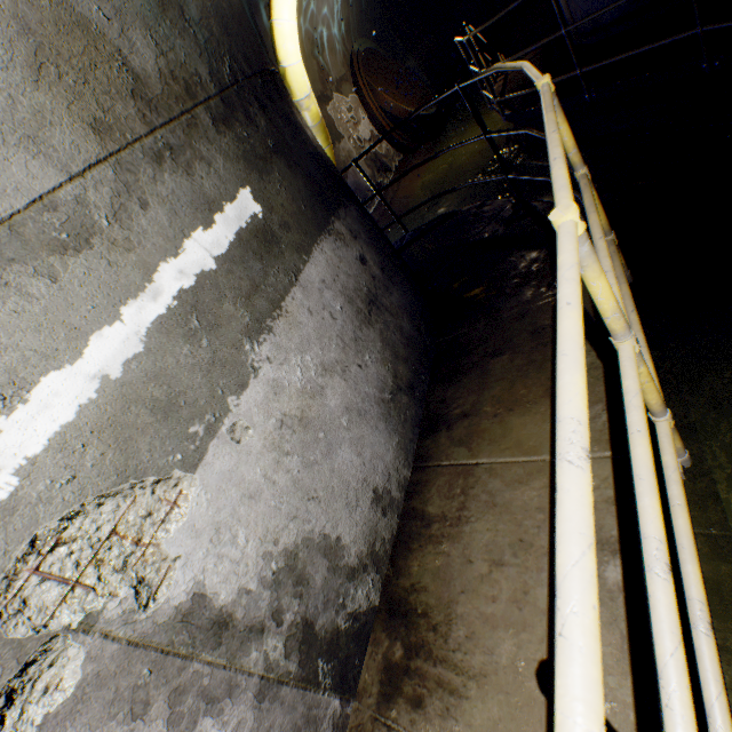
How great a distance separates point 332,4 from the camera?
8328 mm

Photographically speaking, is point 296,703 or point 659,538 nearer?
point 659,538

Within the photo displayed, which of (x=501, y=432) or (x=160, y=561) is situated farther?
(x=501, y=432)

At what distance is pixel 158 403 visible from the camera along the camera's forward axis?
1421 mm

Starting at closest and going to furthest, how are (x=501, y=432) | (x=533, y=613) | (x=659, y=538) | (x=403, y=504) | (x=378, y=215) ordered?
(x=659, y=538) → (x=533, y=613) → (x=501, y=432) → (x=403, y=504) → (x=378, y=215)

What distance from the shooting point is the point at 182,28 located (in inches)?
69.4

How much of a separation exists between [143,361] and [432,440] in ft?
5.87

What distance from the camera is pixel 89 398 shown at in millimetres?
1261

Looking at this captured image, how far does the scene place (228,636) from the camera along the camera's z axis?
144 cm

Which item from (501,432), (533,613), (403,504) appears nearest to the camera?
(533,613)

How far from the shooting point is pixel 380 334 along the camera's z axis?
2.62m

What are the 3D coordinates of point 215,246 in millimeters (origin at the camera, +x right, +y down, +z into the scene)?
(-719, -571, 1750)

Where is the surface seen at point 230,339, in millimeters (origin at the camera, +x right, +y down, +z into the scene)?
(-631, -125, 1703)

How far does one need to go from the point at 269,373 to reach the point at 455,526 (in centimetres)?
129

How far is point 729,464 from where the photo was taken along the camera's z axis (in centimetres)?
219

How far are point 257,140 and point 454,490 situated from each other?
2.35m

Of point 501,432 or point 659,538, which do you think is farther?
point 501,432

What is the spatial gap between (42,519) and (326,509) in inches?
45.0

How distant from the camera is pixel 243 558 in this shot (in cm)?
154

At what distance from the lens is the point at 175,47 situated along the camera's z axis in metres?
1.72

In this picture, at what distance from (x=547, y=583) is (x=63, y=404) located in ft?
6.45

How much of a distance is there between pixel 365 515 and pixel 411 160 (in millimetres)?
11278

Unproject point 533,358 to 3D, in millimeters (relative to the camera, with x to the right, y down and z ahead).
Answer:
(1086, -48, 2373)
